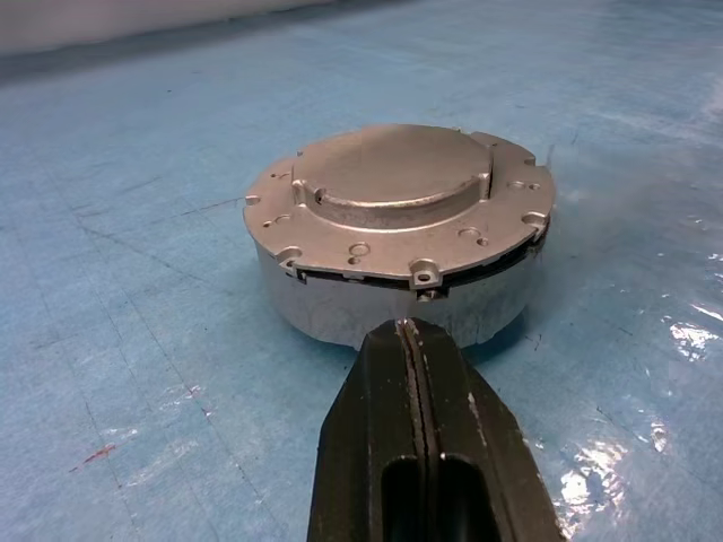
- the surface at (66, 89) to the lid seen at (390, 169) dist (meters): 0.373
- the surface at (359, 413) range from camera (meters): 0.070
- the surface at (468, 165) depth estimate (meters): 0.124
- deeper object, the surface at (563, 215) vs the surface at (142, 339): surface at (563, 215)
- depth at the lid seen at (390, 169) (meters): 0.125
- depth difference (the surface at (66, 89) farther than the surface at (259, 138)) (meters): 0.094
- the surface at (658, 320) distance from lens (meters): 0.140
